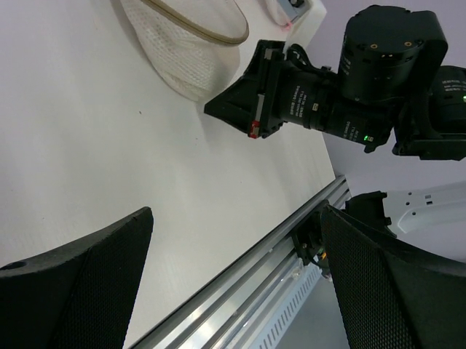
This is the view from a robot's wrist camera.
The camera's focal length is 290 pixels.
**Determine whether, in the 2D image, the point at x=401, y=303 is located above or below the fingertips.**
below

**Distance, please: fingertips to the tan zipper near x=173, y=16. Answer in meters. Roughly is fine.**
0.22 meters

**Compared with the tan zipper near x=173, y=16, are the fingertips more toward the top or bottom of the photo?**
bottom

